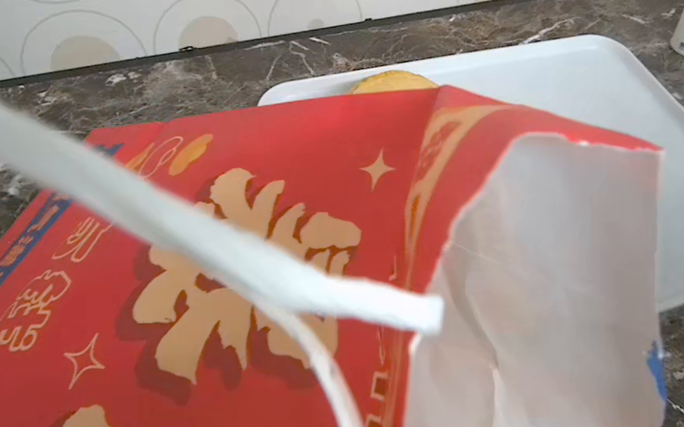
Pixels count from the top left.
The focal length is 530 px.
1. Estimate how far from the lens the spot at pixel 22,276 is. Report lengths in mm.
198 mm.
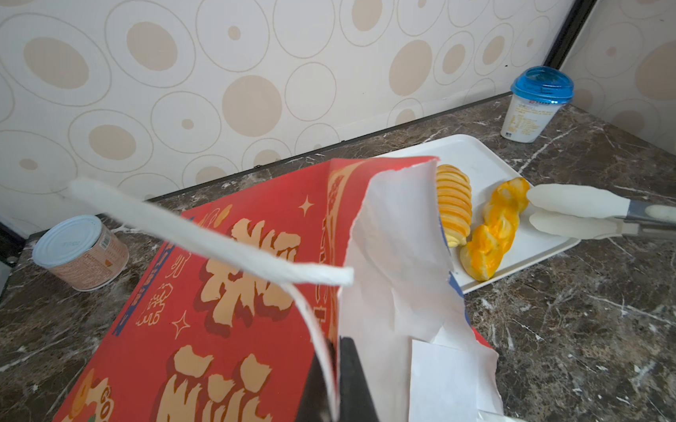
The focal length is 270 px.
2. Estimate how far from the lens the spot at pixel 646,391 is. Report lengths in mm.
281 mm.
